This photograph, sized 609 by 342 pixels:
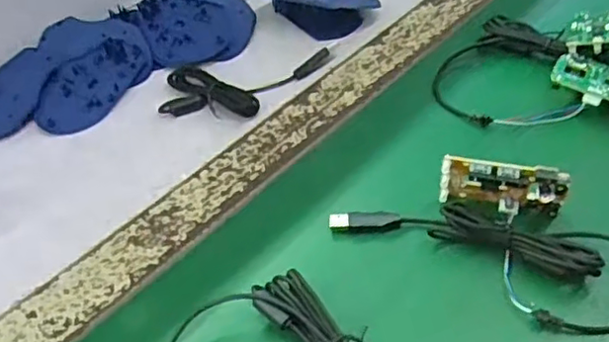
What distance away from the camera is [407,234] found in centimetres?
42.4

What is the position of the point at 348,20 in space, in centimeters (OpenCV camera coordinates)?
(4.1, -14.2, 60.1)

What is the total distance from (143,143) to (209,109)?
2.38 inches

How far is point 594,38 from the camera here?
0.508 m

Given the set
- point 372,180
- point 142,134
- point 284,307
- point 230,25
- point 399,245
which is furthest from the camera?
point 230,25

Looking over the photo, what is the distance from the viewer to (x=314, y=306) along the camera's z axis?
376 mm

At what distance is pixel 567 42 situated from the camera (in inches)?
20.18

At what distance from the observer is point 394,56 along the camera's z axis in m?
0.560

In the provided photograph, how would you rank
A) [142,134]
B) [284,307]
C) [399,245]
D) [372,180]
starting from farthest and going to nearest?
[142,134], [372,180], [399,245], [284,307]

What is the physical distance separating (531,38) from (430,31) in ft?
0.290

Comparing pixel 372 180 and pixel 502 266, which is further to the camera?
pixel 372 180

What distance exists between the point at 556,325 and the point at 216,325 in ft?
0.658

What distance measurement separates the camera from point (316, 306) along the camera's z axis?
1.235ft

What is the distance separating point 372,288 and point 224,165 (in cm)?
15.7

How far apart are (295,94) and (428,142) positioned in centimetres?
12.3

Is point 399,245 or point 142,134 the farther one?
point 142,134

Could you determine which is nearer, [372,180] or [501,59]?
[372,180]

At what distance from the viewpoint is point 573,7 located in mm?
576

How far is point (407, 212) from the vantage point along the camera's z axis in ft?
1.434

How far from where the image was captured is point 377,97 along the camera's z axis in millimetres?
523

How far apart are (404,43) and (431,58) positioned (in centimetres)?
3.4

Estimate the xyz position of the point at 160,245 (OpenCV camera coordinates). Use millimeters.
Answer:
(-99, 51, 439)

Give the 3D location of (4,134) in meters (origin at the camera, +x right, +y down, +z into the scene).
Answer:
(-0.254, -0.031, 0.540)
